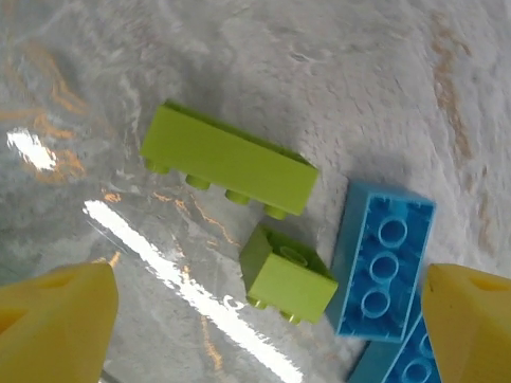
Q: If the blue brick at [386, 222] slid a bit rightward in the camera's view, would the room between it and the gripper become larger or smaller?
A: Larger
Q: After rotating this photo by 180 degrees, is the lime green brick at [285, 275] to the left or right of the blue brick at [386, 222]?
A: Right
